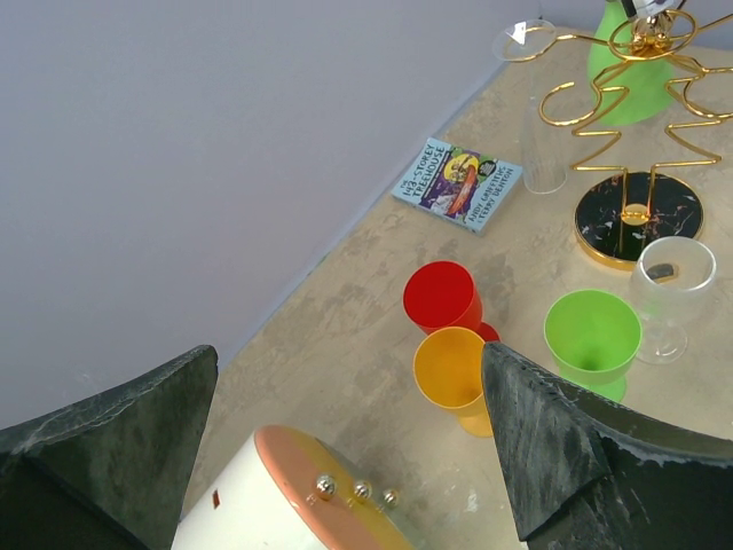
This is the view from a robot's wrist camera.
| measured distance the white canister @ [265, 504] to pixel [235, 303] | 0.447m |
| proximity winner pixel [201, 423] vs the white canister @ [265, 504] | pixel [201, 423] |
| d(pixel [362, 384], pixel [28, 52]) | 0.556m |
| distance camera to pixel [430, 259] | 0.728m |
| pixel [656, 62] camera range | 0.410m |
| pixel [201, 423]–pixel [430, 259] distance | 0.617m |
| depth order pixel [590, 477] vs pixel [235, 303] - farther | pixel [235, 303] |
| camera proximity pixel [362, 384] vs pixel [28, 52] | pixel [28, 52] |
